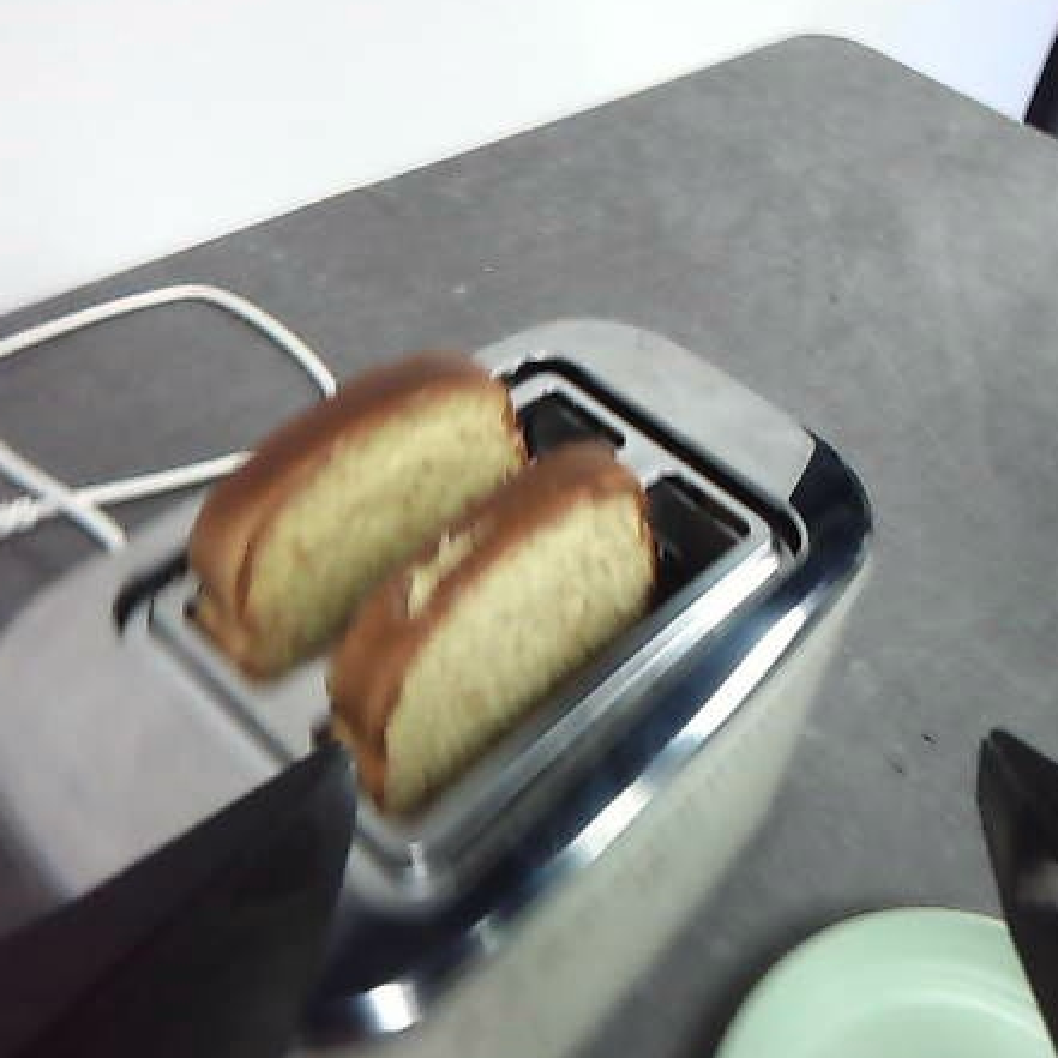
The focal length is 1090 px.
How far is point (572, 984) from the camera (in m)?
0.323
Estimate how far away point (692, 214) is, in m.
0.823
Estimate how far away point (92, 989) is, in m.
0.076
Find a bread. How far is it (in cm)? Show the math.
Position in the image: (368, 473)
Opposite edges: (204, 627), (483, 369)
Size in pixels = √((483 - 204)² + (627 - 369)²) = 380 px
Real size ≈ 10.3 cm
Depth = focal length × real size / size in pixels = 1090 × 10.3 / 380 = 29.5 cm
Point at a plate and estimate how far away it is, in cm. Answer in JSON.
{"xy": [905, 994], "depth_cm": 41.9}
